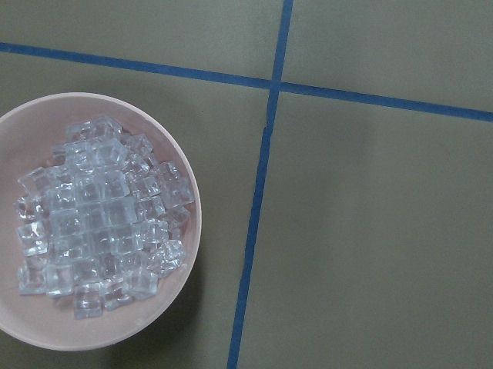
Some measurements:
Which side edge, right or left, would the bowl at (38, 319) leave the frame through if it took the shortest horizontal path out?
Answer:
left
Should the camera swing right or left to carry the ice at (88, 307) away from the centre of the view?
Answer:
right
